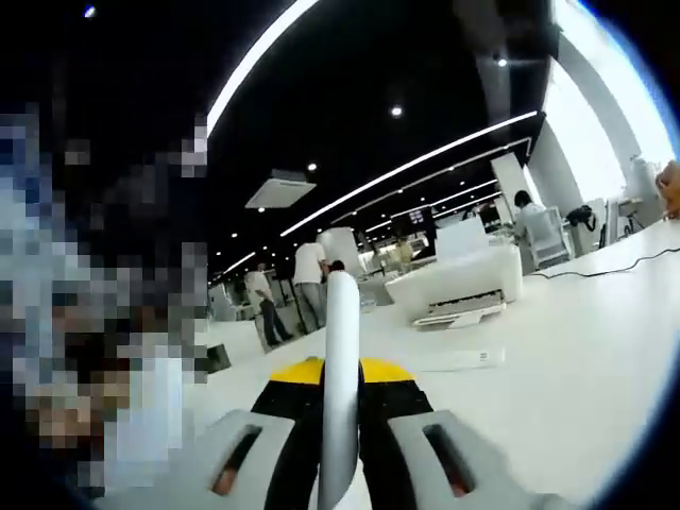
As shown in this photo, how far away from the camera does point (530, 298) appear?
43.9 cm

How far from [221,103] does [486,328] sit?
2154mm

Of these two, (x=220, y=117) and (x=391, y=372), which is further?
(x=220, y=117)

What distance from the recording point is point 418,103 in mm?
2371

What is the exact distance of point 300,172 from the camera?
11.292 feet

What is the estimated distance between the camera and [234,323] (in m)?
2.187

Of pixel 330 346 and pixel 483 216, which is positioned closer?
pixel 330 346

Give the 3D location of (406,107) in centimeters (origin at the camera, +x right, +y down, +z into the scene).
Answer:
(89.0, -205.8, 245.6)

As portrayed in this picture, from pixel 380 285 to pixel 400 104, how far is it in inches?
101.56

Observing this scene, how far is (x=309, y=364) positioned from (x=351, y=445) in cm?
4.6

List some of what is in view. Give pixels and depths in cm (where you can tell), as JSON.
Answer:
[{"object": "white table", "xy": [574, 373]}, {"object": "white printer", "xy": [458, 292], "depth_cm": 59.9}]

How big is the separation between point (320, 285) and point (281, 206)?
1.942 metres

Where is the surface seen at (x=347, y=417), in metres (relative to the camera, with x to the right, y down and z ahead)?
(0.003, 0.065, 0.075)

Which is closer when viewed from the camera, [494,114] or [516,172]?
[494,114]

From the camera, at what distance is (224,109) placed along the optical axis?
1.409m

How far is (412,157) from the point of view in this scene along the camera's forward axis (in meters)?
3.672

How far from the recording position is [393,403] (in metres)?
0.068

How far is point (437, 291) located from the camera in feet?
2.058
